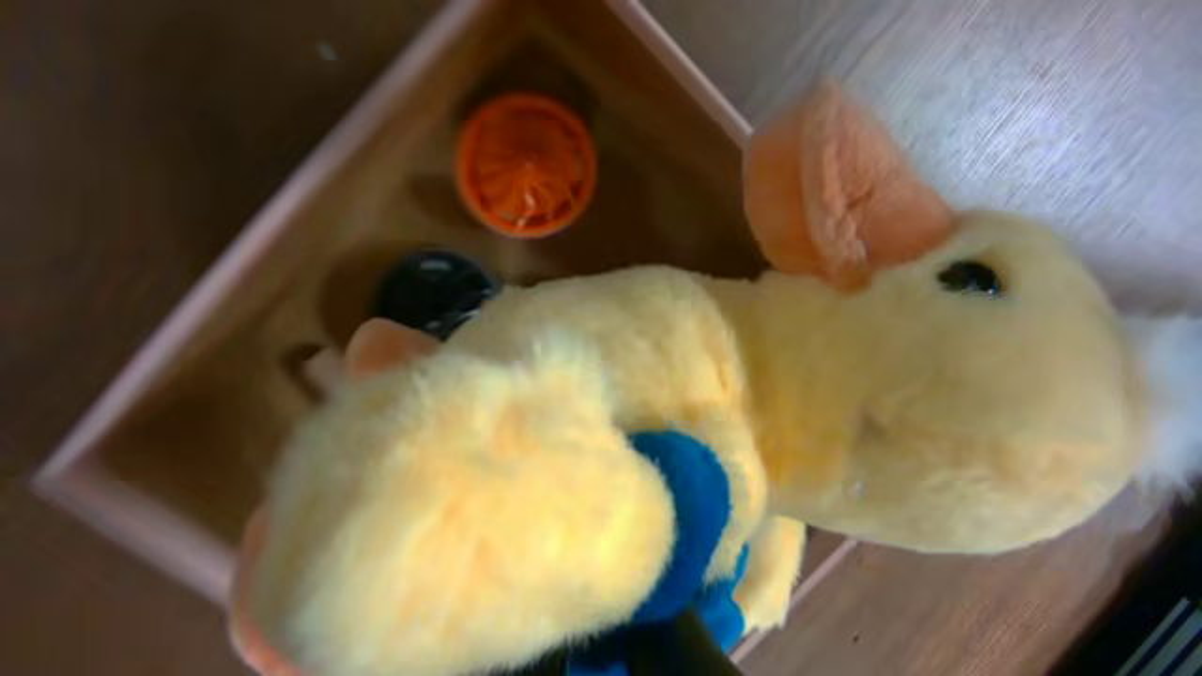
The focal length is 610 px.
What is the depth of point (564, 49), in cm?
24.0
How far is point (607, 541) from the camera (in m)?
0.066
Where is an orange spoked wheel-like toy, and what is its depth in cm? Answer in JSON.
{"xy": [528, 156], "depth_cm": 22.4}
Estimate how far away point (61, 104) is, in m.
0.220
